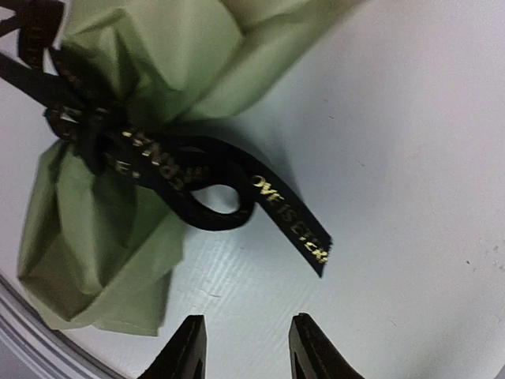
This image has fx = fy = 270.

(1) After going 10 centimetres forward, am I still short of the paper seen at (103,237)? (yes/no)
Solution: No
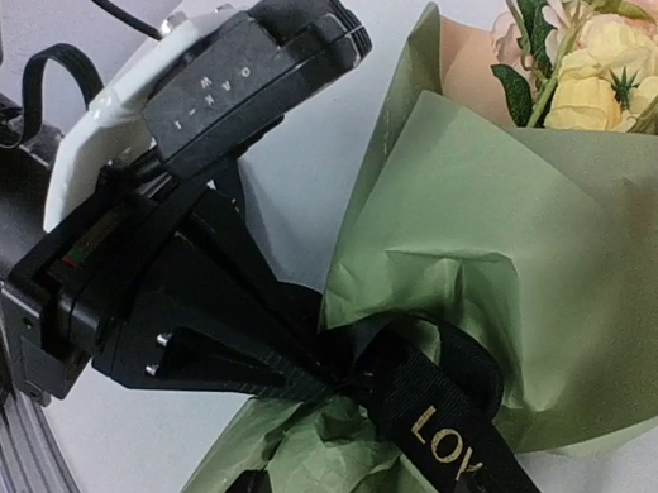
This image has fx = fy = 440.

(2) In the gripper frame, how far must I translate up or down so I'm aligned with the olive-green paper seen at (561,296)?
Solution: 3.6 centimetres up in the tool frame.
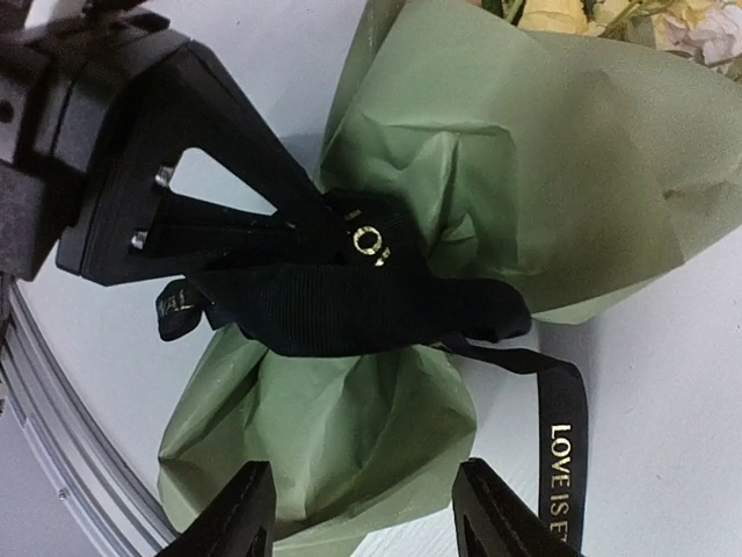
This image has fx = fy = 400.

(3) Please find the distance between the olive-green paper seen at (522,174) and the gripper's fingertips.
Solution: 9.2 centimetres from the fingertips.
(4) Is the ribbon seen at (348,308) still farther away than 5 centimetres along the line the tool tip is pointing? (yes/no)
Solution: No
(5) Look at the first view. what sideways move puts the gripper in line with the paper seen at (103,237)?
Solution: Should be 8.9 centimetres to the left.
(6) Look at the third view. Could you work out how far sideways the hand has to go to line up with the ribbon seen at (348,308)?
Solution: About 0.6 centimetres to the left, I think.
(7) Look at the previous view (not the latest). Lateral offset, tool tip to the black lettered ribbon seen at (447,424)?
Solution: Maybe 2.3 centimetres to the right.
